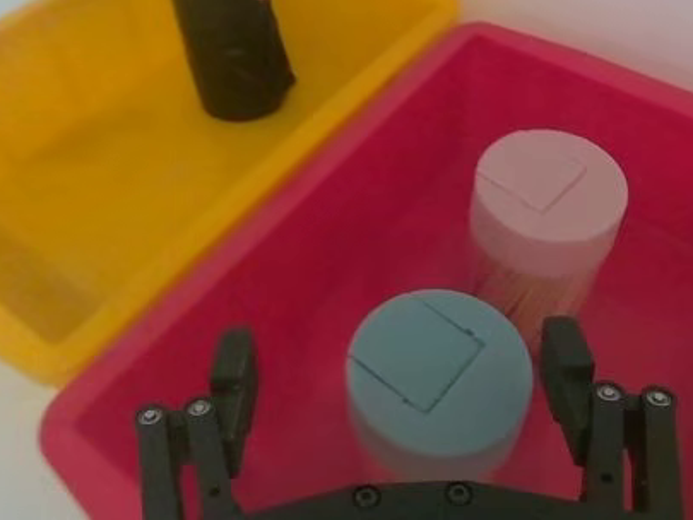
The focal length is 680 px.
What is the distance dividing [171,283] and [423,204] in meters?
0.138

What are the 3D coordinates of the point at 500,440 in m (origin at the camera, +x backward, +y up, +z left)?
(-0.167, -0.044, -0.038)

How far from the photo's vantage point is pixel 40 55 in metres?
0.332

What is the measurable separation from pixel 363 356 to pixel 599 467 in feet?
0.217

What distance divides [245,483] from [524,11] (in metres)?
0.257

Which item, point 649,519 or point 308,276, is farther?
point 308,276

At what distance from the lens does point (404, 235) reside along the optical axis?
30.6cm

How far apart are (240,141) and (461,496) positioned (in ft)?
0.881

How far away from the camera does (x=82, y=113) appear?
366 mm

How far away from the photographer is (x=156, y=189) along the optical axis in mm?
336

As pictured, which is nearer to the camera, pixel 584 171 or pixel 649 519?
pixel 649 519

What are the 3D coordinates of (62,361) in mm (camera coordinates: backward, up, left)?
(-205, -30, 84)

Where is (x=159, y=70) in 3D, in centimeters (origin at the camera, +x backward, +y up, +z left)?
(-38.7, 11.0, 10.8)

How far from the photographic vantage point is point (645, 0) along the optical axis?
0.291 meters

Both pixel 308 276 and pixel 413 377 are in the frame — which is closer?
pixel 413 377

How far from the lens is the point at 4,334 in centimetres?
21.4

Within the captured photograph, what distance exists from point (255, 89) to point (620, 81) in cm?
17.6

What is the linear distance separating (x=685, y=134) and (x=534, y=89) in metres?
0.064

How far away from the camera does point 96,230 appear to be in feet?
1.060

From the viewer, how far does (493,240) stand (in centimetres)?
21.6

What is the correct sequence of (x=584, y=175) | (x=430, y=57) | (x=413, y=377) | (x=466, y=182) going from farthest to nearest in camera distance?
(x=466, y=182)
(x=430, y=57)
(x=584, y=175)
(x=413, y=377)

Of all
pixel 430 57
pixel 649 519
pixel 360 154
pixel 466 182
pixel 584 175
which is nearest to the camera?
pixel 649 519

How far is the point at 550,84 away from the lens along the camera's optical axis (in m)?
0.279
